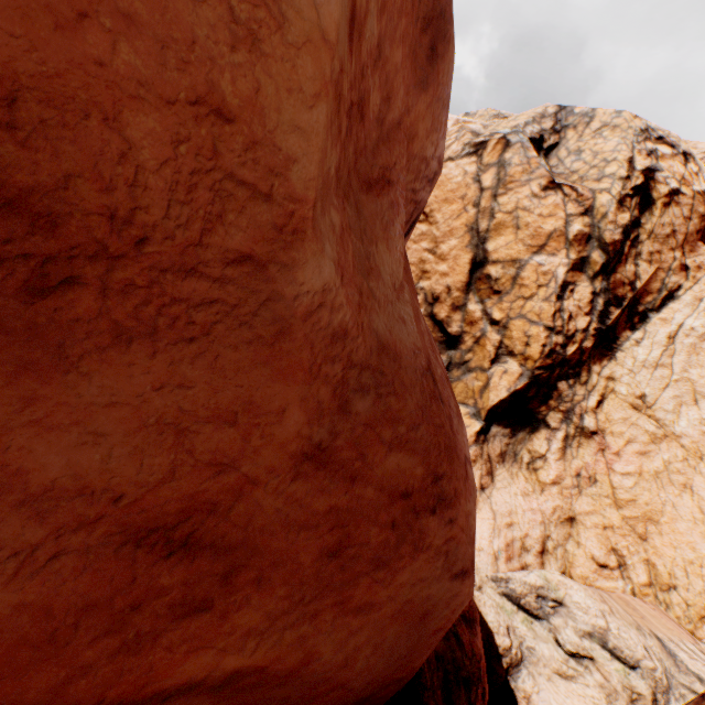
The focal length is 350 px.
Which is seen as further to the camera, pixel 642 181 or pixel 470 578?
pixel 642 181

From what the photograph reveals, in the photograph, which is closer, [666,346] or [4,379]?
[4,379]

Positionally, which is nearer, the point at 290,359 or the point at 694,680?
the point at 290,359

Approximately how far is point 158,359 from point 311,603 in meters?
1.74

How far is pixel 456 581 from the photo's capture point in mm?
3066

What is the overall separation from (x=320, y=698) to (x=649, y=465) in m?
21.1

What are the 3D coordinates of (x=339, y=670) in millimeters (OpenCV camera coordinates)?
(-86, 2161, 2396)

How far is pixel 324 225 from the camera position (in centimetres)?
163

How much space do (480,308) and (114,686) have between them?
1949 cm

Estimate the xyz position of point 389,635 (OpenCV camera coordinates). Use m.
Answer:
(0.28, 2.12, 2.65)

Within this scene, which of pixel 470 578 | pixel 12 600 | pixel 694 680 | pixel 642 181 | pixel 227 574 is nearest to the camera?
pixel 12 600

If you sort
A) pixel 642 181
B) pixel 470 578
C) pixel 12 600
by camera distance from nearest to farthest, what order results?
pixel 12 600, pixel 470 578, pixel 642 181

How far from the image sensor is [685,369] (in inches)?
709

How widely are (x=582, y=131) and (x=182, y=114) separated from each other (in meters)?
24.3

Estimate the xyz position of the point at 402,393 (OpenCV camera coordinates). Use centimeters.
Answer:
(35, 29, 249)

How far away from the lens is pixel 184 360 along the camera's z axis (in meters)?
1.31

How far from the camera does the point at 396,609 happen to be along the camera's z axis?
2613 mm

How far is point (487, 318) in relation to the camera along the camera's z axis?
1870 cm

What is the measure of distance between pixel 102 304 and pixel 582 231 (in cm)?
2116

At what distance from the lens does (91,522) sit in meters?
1.24

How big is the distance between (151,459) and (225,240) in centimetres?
86

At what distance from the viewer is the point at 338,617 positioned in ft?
7.38

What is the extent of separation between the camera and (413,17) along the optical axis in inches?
87.8
